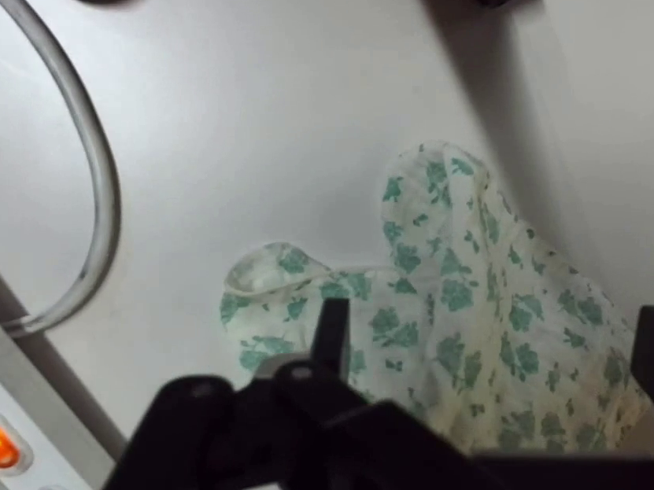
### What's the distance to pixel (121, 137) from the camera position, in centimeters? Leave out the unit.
28.4

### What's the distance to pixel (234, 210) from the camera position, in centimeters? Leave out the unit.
29.1

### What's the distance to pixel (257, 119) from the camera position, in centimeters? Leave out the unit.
28.6

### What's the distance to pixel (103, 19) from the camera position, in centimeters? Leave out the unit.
27.6

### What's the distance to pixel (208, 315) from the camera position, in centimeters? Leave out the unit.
29.8

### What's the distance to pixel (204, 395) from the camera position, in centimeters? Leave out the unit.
11.0

